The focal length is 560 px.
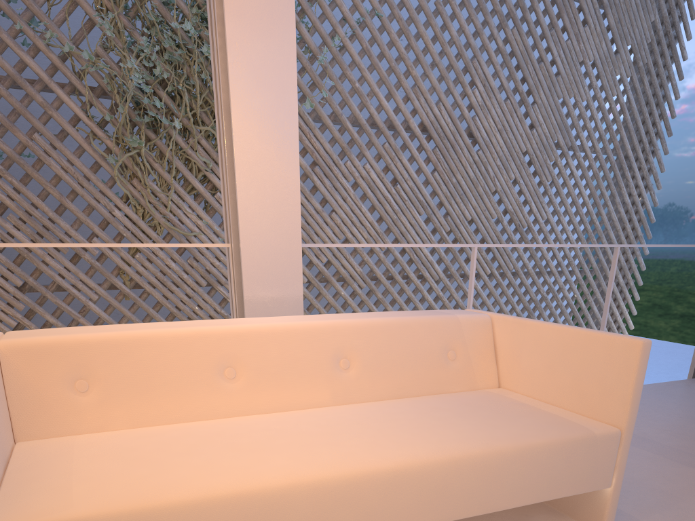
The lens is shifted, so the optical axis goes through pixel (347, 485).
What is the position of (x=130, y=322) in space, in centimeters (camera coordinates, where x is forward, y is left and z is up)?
(397, 154, 116)

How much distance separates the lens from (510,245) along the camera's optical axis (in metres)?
1.68

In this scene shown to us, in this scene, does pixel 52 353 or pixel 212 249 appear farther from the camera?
pixel 212 249

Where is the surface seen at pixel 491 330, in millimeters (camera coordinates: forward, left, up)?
(1194, -307, 330)

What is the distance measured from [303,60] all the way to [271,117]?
1.87m

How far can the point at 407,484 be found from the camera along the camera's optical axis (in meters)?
0.80

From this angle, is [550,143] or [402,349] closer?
[402,349]

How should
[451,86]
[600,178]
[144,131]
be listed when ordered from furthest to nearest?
[600,178]
[451,86]
[144,131]

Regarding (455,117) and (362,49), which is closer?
(362,49)

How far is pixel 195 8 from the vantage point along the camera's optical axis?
2.36m

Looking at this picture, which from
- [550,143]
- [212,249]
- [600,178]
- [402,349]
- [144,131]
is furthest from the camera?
[600,178]

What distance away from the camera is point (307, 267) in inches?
121

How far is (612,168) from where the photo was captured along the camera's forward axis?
385 centimetres

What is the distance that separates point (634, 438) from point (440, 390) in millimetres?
701

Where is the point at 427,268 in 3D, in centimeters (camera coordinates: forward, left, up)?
(339, -48, 131)

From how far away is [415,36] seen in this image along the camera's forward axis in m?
2.93

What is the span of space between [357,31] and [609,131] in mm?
1979

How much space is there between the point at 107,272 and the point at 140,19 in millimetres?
1077

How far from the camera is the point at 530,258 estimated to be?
3.83 meters

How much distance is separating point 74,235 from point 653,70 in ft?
12.6

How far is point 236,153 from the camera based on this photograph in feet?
3.99

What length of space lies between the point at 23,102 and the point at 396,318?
7.10 ft

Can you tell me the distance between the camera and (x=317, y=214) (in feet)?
9.62
